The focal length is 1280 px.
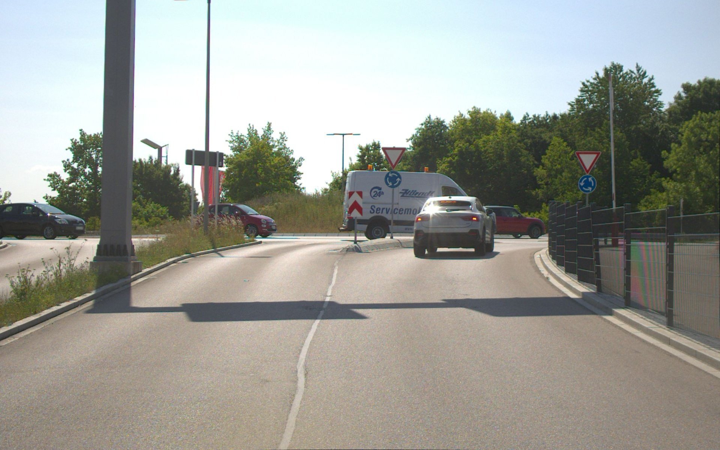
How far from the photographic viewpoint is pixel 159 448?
8.13 metres

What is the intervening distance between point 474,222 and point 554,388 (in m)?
21.8

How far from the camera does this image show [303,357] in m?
12.7

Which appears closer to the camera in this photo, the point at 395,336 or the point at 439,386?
the point at 439,386

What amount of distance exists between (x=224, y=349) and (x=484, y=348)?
106 inches

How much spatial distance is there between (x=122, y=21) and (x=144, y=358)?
1403 cm

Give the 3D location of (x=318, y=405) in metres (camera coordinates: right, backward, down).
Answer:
(-0.30, -9.65, 1.38)

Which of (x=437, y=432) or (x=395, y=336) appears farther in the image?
(x=395, y=336)

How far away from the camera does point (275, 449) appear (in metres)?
7.90

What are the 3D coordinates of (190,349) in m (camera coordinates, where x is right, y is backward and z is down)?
(-1.74, -13.42, 1.34)

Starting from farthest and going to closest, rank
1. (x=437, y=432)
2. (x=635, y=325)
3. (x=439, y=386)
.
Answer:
(x=635, y=325) > (x=439, y=386) > (x=437, y=432)

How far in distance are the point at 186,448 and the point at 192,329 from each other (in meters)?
7.49

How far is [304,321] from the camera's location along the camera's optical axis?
1632 cm

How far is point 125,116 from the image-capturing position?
25.5 meters

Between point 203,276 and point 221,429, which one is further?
point 203,276

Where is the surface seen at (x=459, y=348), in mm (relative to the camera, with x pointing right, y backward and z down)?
(1060, -13327, 1316)

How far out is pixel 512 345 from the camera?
13525 mm

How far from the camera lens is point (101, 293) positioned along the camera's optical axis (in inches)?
803

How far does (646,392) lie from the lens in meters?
10.3

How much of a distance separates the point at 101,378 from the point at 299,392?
6.65 ft

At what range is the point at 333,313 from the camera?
17.4 meters

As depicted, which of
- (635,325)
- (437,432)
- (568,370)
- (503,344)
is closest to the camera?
(437,432)

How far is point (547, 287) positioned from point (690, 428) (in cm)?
1277
